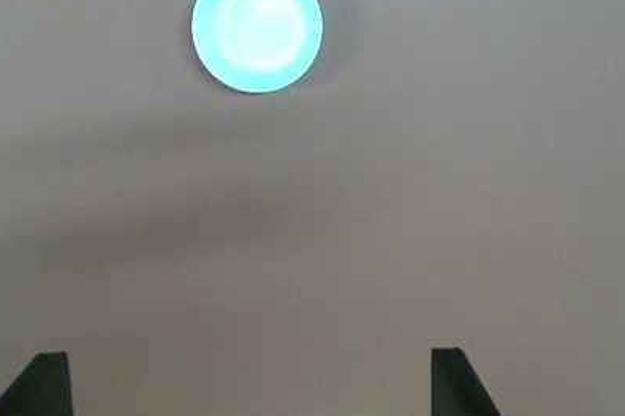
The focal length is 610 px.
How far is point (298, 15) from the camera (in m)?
0.60
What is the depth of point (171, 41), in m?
0.61
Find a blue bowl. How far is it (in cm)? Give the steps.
Location: (257, 27)
Edge pixels: (192, 27), (323, 27)
Size in pixels = 323 - 192 = 131 px
Physical size ≈ 12.6 cm
Distance from the camera = focal length * physical size / size in pixels = 610 * 12.6 / 131 = 58.7 cm
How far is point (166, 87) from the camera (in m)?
0.62
